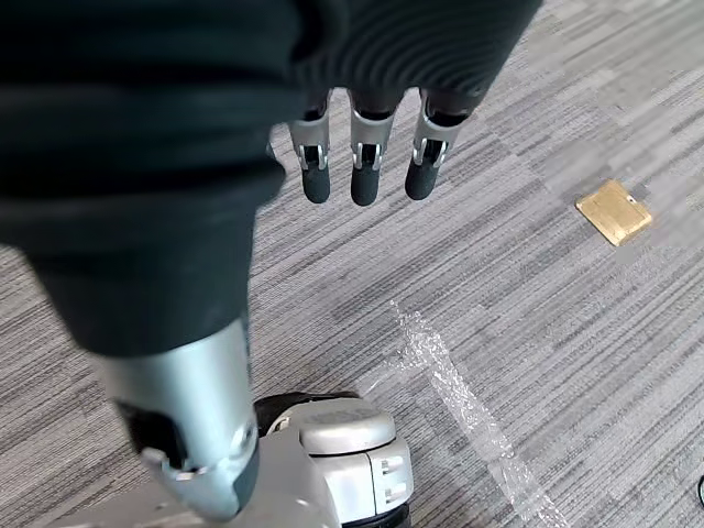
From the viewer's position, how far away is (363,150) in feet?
0.556

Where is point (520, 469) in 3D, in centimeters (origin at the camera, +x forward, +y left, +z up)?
(45.0, -24.3, -26.2)

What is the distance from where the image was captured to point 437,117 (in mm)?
132

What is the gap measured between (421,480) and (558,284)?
14.19 inches

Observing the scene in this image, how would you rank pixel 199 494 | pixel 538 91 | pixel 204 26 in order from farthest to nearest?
pixel 538 91
pixel 199 494
pixel 204 26

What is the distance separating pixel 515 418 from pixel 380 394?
193 millimetres

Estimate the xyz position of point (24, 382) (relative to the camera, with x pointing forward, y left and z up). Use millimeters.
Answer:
(494, 477, -159)

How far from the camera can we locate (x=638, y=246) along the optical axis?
0.537 meters

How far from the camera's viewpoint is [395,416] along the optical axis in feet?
1.553

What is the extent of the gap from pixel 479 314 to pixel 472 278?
0.058 metres

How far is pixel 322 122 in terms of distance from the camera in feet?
0.461

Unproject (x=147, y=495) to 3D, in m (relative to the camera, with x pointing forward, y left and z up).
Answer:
(0.171, 0.100, -0.113)

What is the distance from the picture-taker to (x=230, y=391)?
0.225 ft

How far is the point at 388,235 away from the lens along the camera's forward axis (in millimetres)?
561

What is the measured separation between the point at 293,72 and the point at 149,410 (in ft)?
0.213

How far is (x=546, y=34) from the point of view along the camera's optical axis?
2.256ft

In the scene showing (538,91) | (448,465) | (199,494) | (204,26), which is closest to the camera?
(204,26)

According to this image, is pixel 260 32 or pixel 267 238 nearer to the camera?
pixel 260 32

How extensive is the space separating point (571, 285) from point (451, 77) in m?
0.570

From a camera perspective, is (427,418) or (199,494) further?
(427,418)

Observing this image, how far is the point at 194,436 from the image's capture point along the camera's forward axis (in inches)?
2.66

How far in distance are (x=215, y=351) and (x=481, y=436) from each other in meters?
0.502

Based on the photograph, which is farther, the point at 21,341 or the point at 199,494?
the point at 21,341
